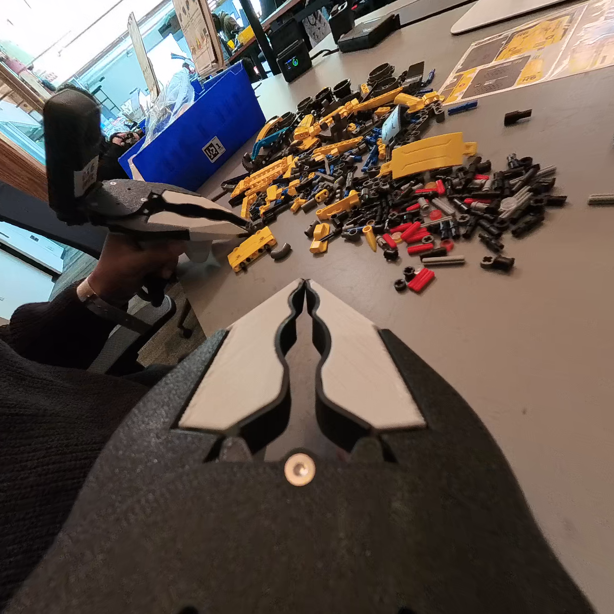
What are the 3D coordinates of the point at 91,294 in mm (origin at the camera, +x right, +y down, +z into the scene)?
(-268, -16, 320)

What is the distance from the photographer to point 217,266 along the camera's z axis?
0.302 m

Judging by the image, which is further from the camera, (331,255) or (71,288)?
(71,288)

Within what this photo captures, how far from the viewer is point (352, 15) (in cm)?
60.7

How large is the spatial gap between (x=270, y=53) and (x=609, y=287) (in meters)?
1.901

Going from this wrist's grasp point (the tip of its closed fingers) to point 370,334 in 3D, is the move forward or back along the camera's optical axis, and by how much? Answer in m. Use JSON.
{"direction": "back", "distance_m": 0.058}

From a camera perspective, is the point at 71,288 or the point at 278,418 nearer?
the point at 278,418

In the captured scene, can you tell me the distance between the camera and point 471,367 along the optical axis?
124 mm

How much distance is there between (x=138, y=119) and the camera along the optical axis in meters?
4.097

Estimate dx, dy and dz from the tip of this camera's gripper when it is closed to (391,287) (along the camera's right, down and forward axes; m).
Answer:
(0.056, 0.001, 0.020)

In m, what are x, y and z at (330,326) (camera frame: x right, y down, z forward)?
(0.009, 0.008, 0.099)

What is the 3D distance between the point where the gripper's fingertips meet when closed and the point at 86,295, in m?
0.332

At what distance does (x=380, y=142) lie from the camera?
27.3 centimetres

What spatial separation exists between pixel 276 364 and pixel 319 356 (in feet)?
0.296

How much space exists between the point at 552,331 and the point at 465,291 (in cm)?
4.1

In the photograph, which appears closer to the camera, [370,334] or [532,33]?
[370,334]

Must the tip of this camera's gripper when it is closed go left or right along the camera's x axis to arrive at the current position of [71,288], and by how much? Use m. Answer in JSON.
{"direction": "left", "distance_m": 0.306}

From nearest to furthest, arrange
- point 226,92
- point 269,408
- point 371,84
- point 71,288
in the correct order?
point 269,408, point 71,288, point 371,84, point 226,92

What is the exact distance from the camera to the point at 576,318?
4.55 inches

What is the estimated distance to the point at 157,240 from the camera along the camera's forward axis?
28.9cm

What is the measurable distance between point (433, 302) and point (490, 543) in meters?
0.125

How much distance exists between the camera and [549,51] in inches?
8.97

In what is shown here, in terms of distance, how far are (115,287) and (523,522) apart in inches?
15.51

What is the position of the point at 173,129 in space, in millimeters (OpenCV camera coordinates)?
(-236, -314, 456)

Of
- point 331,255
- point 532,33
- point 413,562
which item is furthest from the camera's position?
point 532,33

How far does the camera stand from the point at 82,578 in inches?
1.55

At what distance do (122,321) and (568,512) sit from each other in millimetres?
432
